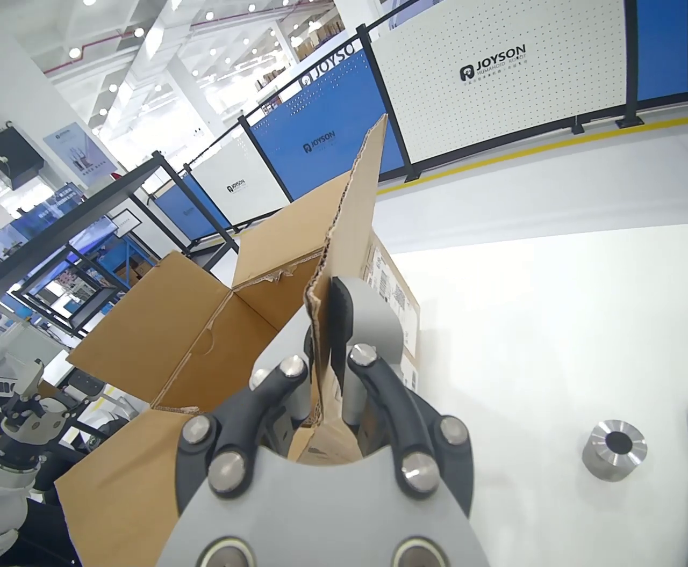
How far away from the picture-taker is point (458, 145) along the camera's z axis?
6.525ft

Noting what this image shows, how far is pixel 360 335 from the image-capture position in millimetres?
97

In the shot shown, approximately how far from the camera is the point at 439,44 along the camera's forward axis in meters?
1.59

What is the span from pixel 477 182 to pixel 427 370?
6.098 ft

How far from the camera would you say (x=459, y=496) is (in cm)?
6.4

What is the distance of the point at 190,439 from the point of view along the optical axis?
7.1 cm

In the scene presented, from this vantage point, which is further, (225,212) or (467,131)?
(225,212)

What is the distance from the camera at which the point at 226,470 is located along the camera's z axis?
0.06 metres

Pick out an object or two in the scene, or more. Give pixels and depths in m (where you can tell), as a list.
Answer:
- white table (536, 322): 0.334 m
- short metal cylinder (615, 448)

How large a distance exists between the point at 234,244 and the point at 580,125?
2.27m

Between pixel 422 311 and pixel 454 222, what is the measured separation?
1.39 metres

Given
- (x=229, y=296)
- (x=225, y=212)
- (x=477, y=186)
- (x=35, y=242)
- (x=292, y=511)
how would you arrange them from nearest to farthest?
(x=292, y=511) < (x=229, y=296) < (x=35, y=242) < (x=477, y=186) < (x=225, y=212)

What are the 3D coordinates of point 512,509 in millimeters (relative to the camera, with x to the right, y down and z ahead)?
(173, 210, 233)

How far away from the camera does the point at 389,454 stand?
6.7 cm

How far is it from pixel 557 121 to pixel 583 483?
7.460ft

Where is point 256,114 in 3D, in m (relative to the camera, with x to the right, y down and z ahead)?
(-0.756, -1.746, 2.600)

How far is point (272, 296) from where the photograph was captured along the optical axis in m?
0.42

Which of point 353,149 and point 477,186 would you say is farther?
point 353,149
